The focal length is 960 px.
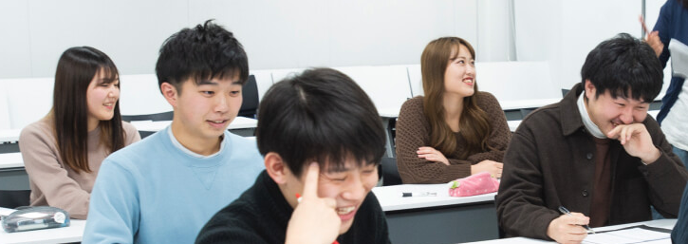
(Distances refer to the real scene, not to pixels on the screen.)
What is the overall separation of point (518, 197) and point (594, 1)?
6171mm

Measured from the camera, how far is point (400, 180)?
12.9 feet

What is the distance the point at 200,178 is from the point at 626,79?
106 centimetres

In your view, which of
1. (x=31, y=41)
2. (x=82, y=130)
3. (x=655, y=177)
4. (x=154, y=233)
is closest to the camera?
(x=154, y=233)

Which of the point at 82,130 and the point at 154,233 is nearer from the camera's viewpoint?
the point at 154,233

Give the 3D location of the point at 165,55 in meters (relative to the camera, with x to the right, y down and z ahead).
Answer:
(-0.38, -0.14, 2.14)

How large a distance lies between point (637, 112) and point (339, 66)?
664 centimetres

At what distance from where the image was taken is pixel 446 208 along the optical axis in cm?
319

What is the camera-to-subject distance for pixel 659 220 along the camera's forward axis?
2.61 metres

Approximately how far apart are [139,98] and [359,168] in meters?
6.84

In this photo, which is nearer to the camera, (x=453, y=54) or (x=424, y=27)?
(x=453, y=54)

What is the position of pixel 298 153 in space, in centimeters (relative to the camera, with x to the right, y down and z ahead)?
(-6, 4, 129)

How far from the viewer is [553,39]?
8.82 m

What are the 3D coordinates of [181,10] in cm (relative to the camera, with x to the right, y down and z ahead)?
(-140, -97, 872)

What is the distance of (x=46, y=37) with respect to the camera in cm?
832

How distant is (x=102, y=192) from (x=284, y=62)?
7036mm

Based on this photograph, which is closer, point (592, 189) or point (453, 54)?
point (592, 189)

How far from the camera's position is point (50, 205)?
3.11m

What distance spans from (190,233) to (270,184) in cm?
84

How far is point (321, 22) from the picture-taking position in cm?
917

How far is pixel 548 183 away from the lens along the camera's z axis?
2.55 m

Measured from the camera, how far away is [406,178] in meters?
3.77

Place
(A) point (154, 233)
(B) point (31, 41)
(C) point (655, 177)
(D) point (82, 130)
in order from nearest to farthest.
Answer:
(A) point (154, 233) < (C) point (655, 177) < (D) point (82, 130) < (B) point (31, 41)
